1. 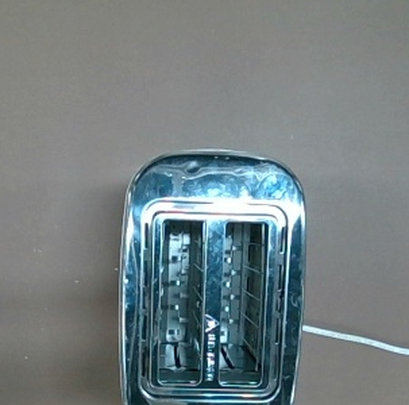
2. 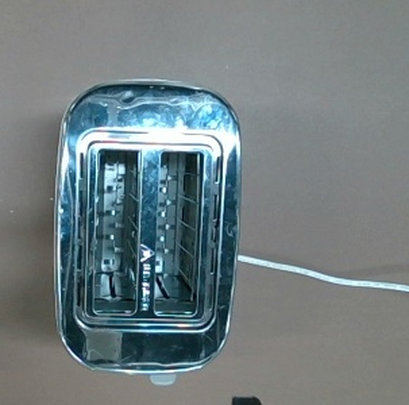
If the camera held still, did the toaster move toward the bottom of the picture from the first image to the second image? no
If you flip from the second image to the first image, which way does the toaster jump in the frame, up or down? down
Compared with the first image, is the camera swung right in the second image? yes
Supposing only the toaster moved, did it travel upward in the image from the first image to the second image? yes
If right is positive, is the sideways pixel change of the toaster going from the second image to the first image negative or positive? positive
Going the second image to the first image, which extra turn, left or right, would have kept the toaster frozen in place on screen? right
